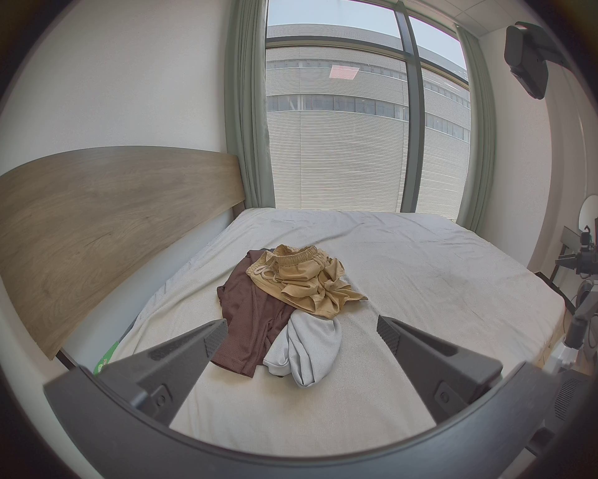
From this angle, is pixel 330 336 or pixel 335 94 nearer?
pixel 330 336

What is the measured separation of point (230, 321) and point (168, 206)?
52.1cm

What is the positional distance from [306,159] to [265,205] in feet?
1.778

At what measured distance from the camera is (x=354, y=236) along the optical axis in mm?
846

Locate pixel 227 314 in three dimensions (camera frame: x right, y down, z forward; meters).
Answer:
(-0.176, 0.184, 0.356)

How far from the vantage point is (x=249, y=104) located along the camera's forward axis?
1006 mm

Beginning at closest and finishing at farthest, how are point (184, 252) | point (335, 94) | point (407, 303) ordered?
1. point (407, 303)
2. point (184, 252)
3. point (335, 94)

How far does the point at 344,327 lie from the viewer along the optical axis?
35.9cm

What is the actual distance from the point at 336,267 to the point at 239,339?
1.032 feet

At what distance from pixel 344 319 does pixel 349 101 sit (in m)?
1.665

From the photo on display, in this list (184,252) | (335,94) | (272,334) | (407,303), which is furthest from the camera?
(335,94)

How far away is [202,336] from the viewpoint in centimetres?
6.6

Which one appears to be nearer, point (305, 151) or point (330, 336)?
point (330, 336)

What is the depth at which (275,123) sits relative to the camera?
1230 mm

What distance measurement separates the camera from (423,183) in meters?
1.318

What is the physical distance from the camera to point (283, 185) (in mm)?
1430

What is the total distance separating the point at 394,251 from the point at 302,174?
103.9cm

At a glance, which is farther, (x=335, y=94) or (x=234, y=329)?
(x=335, y=94)

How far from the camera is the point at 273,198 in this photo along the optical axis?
1392 mm

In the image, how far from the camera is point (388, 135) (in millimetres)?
1246

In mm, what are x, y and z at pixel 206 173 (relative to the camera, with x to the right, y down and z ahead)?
(-521, -373, 795)

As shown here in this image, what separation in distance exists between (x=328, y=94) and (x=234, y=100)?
800mm

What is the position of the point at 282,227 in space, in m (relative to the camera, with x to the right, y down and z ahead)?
(-0.096, -0.071, 0.965)
